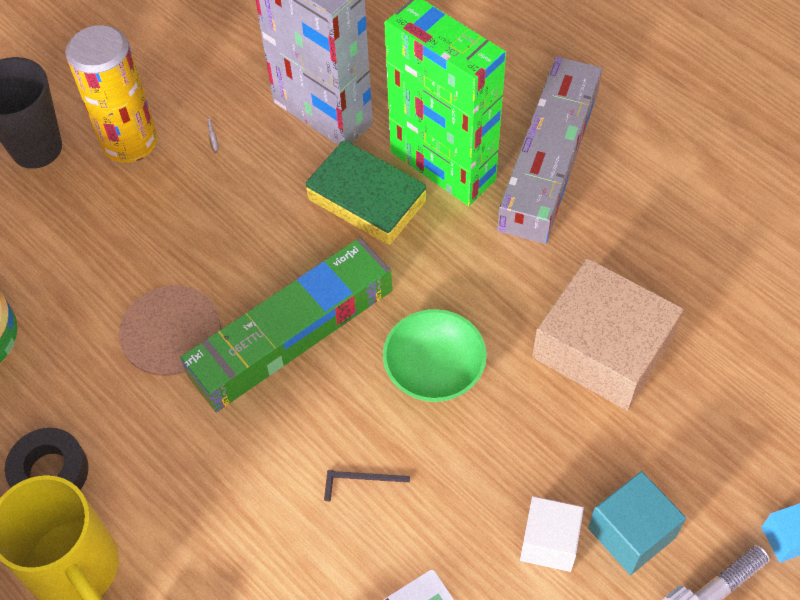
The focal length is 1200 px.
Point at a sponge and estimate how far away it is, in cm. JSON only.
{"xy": [366, 192], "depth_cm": 106.2}
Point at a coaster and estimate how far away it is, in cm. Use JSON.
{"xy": [166, 328], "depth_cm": 102.2}
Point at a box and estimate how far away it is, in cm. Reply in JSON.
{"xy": [287, 324], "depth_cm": 98.3}
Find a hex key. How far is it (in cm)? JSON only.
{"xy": [358, 476], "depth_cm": 94.9}
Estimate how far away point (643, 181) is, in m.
1.093
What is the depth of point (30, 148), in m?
1.085
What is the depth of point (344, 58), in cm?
101.9
